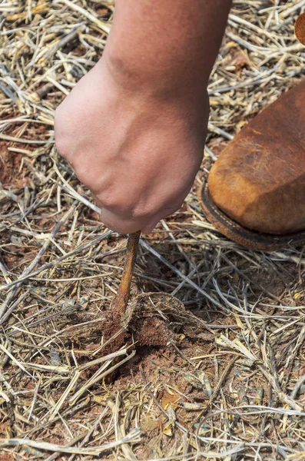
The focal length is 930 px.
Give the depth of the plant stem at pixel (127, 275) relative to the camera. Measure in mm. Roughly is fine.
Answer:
Roughly 611 mm.
